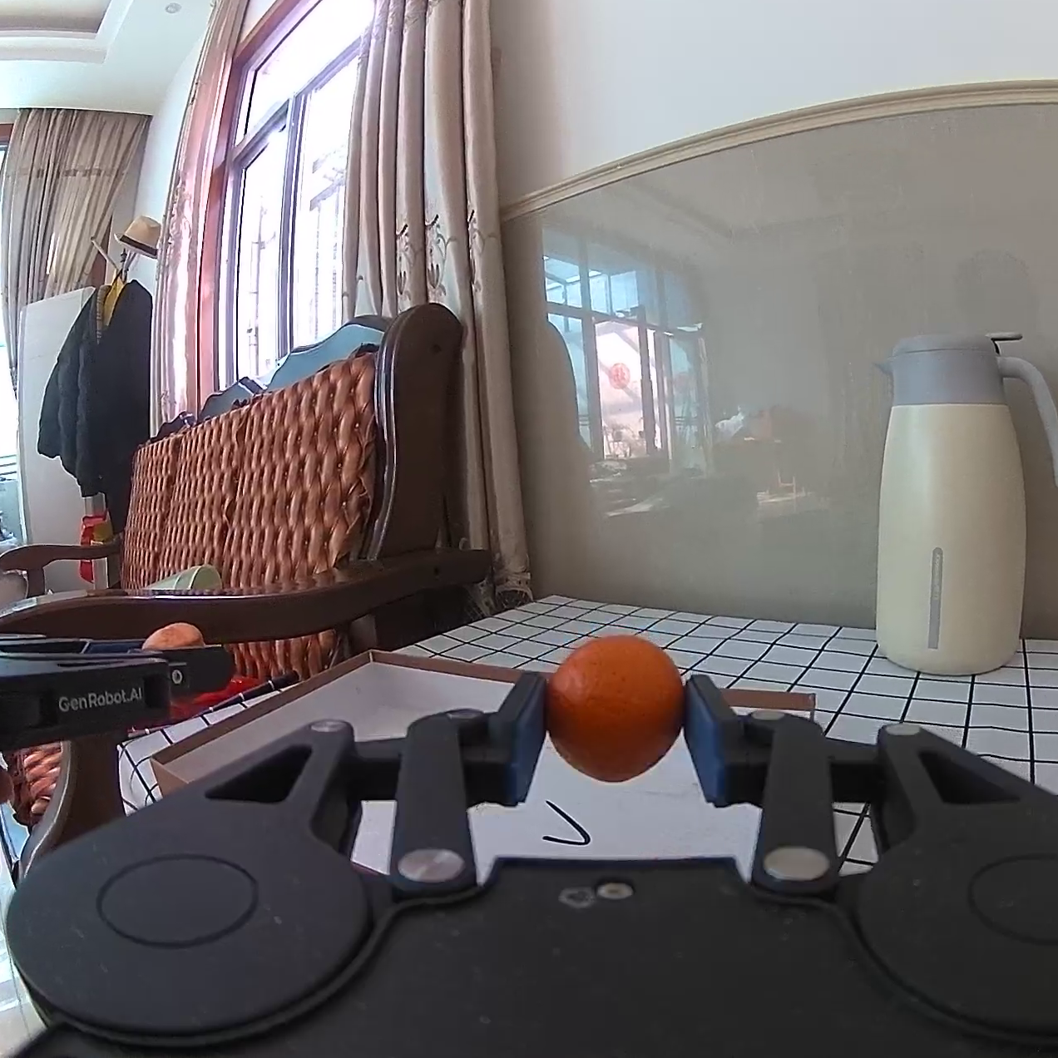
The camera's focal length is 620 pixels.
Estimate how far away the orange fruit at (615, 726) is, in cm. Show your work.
True span ≈ 3.2 cm
Edge pixels: (615, 635), (615, 781)
Span in the image = 781 - 635 = 146 px
Distance from the camera = focal length · true span / span in the image = 620 · 3.2 / 146 = 13.6 cm
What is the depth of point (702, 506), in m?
0.71
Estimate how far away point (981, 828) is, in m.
0.06
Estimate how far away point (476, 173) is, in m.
0.76
